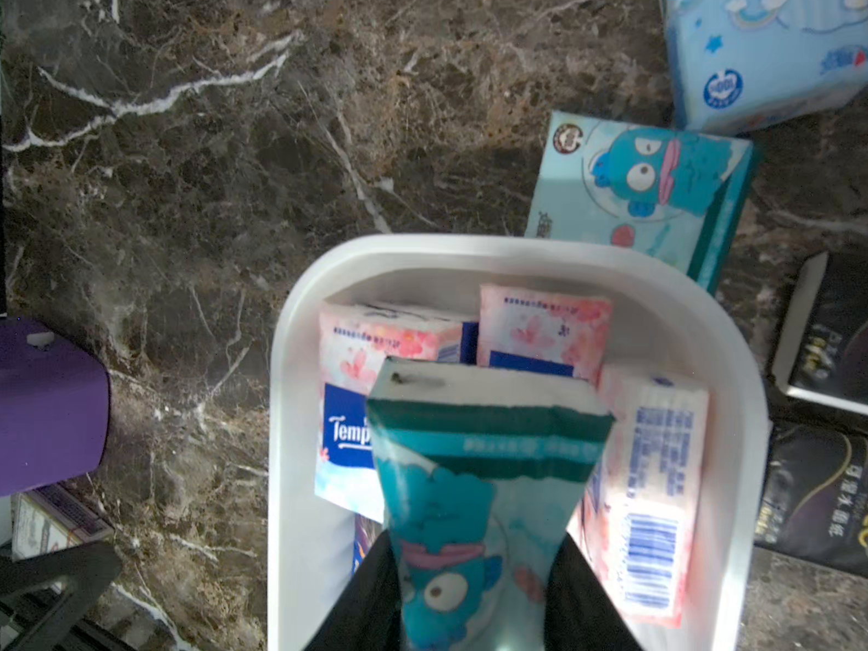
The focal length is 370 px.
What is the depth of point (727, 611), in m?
0.103
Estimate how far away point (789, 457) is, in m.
0.133
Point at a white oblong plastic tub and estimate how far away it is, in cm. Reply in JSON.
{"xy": [691, 333], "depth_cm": 11.3}
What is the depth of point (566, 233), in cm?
14.1
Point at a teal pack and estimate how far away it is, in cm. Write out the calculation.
Pixel: (636, 187)
Edge pixels: (542, 160), (738, 219)
Size in the image = √((738 - 542)² + (219 - 160)²) = 205 px
Real size ≈ 7.0 cm
Depth = focal length · real size / size in the image = 370 · 7.0 / 205 = 12.6 cm
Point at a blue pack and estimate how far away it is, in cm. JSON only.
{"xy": [772, 56], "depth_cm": 11.9}
